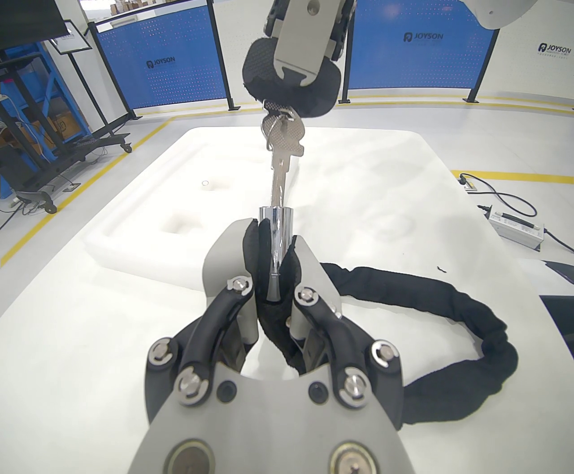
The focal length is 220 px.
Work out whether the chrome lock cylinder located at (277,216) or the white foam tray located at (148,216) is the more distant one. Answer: The white foam tray
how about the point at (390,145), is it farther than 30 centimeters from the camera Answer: Yes
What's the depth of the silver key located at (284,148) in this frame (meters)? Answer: 0.12 meters
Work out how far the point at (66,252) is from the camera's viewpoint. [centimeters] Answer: 28 centimeters
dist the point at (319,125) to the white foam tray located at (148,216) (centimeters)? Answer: 231 centimeters
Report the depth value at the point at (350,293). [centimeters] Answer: 22 centimeters
